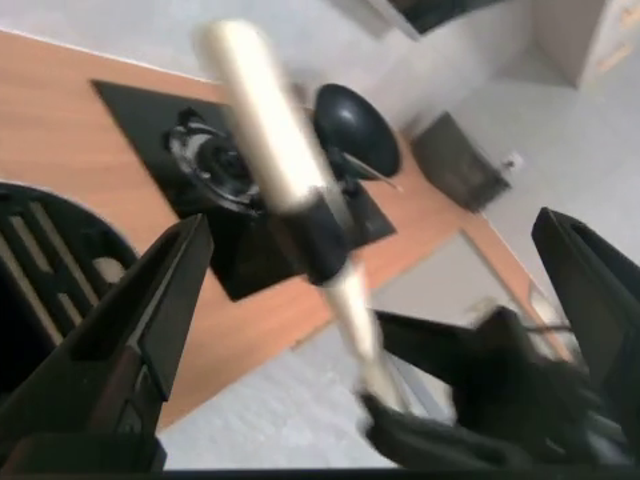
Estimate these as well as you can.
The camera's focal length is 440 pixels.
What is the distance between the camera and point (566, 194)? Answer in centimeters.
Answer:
Close to 174.7 centimeters.
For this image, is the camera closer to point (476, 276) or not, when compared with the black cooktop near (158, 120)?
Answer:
No.
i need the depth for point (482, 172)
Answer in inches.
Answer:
It's 60.1 inches away.
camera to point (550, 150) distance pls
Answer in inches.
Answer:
Roughly 69.5 inches.
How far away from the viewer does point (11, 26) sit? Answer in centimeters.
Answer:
The camera is 56.9 centimeters from point (11, 26).
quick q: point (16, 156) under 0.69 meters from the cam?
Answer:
Yes.
